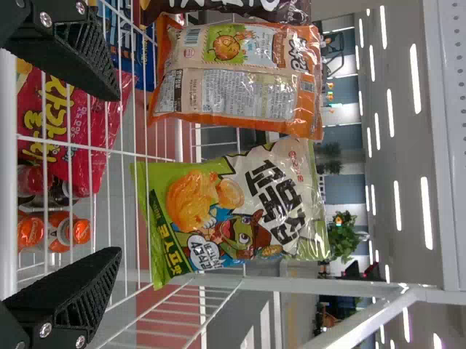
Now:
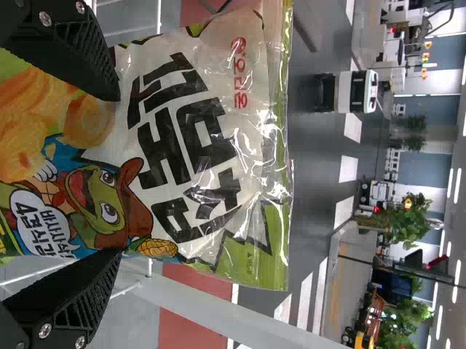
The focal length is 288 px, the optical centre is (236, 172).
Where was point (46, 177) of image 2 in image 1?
[209, 226]
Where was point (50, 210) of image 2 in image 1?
[209, 243]
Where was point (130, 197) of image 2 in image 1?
[258, 227]
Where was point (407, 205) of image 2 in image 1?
[338, 223]
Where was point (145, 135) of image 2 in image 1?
[263, 198]
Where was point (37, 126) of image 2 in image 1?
[203, 201]
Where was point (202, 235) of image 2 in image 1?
[292, 239]
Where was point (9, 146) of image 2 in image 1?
[187, 213]
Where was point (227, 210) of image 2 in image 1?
[301, 226]
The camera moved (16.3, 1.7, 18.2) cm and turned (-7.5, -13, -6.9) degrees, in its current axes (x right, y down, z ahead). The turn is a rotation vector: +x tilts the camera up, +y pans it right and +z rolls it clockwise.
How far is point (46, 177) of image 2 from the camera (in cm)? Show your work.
In image 1: (209, 226)
Lens distortion: small
With the camera's turn undone = (209, 226) rotated by (7.5, 13, 6.9) degrees = (271, 188)
Disparity in x = 271 - 46 = 225 px
Pixels from centre = 271 - 236 = 35 px
Depth = (focal length × move right - pixels from centre × move ahead) / disparity = (288 × 16.3 - 35 × 18.2) / 225 = (4694.4 - 637) / 225 = 4057.4 / 225 = 18.0 cm
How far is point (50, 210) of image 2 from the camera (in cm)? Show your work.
In image 1: (209, 243)
Lens distortion: small
With the camera's turn undone = (209, 243) rotated by (7.5, 13, 6.9) degrees = (269, 204)
Disparity in x = 269 - 50 = 219 px
Pixels from centre = 269 - 236 = 33 px
Depth = (focal length × move right - pixels from centre × move ahead) / disparity = (288 × 16.3 - 33 × 18.2) / 219 = (4694.4 - 600.6) / 219 = 4093.8 / 219 = 18.7 cm
